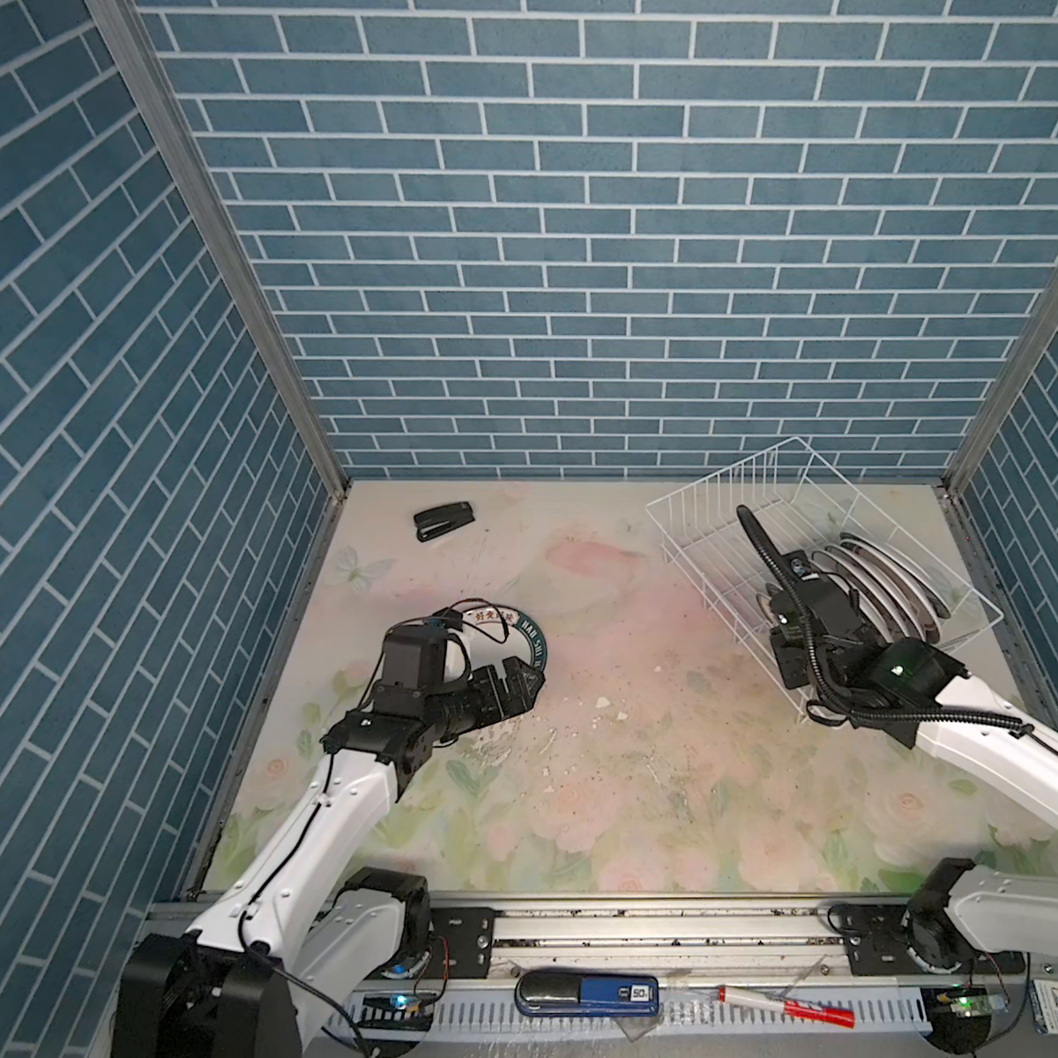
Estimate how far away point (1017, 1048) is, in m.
0.693
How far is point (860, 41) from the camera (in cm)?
73.9
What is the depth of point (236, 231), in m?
0.898
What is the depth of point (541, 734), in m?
0.920
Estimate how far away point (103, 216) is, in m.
0.703
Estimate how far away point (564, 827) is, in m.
0.837
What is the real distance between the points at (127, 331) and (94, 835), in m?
0.556
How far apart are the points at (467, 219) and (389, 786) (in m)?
0.731
